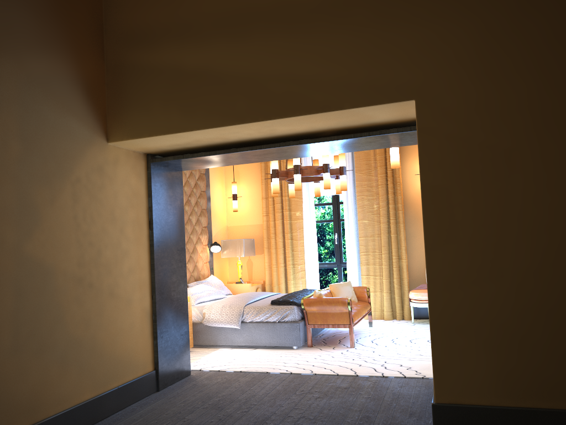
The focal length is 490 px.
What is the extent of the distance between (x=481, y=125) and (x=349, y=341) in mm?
3802

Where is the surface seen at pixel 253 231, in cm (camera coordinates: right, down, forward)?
(-53, 16, 882)

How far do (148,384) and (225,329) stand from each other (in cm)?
193

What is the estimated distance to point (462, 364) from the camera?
315 cm

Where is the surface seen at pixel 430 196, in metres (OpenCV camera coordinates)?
(0.98, -0.17, 3.25)

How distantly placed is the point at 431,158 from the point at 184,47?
82.8 inches

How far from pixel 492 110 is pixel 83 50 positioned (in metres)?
3.08

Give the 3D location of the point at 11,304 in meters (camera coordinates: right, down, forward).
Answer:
(-1.71, 0.52, 3.10)

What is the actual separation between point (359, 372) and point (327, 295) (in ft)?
7.16

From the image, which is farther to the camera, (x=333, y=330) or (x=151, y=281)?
(x=333, y=330)

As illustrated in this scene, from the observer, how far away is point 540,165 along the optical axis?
3.04 m

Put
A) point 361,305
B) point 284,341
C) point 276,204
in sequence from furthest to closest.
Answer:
point 276,204 → point 361,305 → point 284,341

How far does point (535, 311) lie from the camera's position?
302 cm

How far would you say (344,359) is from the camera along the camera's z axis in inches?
210

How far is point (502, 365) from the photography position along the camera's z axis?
3.07m

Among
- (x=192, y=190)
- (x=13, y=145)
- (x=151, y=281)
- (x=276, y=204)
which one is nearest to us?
(x=13, y=145)

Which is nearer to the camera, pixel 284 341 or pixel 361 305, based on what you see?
pixel 284 341

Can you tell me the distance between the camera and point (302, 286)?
835cm

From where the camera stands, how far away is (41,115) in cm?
343

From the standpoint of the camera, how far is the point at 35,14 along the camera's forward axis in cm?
344

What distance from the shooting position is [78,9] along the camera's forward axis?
3.85 meters

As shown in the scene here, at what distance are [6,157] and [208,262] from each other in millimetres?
5070

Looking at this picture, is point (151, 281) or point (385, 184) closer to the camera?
point (151, 281)
